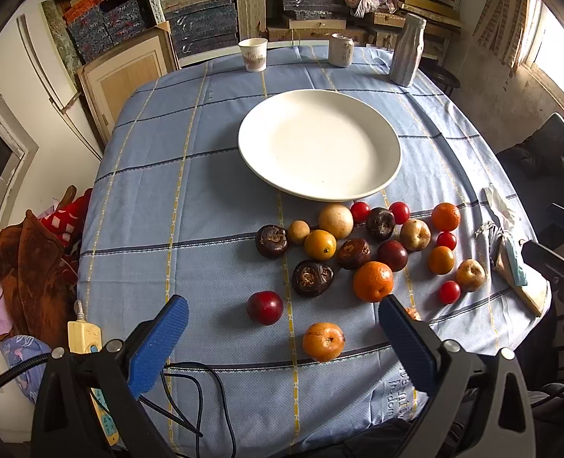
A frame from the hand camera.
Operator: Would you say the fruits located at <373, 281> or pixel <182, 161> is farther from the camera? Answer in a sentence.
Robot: I'd go with pixel <182, 161>.
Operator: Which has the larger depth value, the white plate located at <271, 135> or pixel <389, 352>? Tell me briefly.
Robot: Looks like the white plate located at <271, 135>.
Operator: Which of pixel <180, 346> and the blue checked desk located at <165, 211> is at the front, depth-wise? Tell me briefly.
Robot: Closer: pixel <180, 346>
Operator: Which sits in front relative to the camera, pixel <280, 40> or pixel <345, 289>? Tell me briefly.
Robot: pixel <345, 289>
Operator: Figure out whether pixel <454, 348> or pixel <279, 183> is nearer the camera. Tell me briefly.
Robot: pixel <454, 348>
